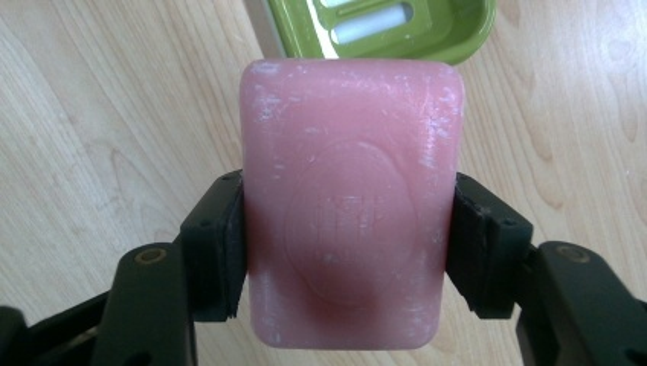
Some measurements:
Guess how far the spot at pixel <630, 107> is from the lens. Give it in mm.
I'd estimate 194 mm.
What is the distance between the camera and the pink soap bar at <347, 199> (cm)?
The camera is 6.8 cm from the pink soap bar at <347, 199>.
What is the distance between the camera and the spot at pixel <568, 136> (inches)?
Roughly 7.6 in from the viewpoint.
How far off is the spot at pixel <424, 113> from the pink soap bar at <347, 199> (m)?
It's about 0.023 m.
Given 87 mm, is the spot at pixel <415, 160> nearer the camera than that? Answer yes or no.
yes
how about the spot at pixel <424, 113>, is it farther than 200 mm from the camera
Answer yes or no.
no
